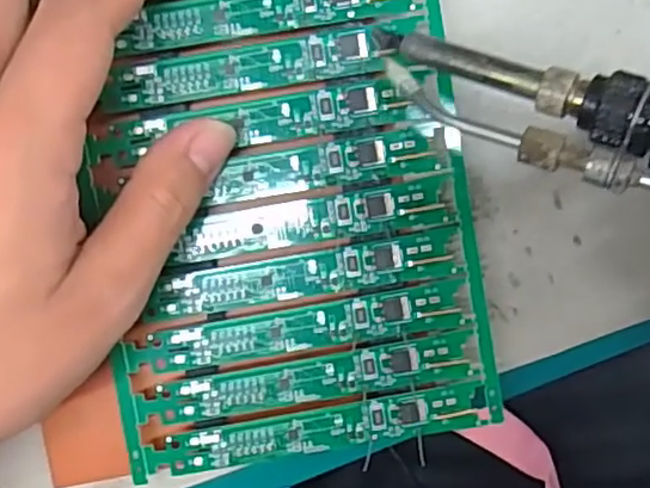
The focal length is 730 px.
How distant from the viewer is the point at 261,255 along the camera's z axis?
0.237m

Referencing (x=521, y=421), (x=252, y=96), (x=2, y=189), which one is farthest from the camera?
(x=521, y=421)

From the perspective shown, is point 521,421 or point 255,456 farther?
point 521,421

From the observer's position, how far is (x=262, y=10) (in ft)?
0.755

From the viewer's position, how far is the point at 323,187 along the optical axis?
23.4cm

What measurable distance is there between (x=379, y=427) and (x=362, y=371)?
0.75 inches

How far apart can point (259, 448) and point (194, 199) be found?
3.27 inches

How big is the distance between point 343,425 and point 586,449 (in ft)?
0.879

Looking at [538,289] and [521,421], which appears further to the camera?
[521,421]

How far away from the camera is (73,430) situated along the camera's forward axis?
24.9 cm

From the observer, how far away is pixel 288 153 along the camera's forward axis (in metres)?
0.234

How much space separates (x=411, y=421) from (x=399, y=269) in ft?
0.163

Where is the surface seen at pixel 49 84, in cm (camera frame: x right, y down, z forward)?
(-6.8, -4.0, 18.5)

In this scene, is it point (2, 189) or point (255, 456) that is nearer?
point (2, 189)

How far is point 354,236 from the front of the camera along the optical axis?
0.769ft

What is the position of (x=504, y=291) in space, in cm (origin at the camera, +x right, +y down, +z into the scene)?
(6.2, 1.6, 24.9)

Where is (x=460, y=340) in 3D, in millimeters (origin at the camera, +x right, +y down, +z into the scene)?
(44, 31, 236)

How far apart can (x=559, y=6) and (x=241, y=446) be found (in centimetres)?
18.0

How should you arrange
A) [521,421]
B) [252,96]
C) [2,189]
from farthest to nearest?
[521,421], [252,96], [2,189]

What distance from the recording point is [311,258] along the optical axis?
23.6cm

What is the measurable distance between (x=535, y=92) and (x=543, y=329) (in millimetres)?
92

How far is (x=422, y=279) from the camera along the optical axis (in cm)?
23.5

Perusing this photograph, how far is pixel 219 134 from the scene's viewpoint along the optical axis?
0.222 meters
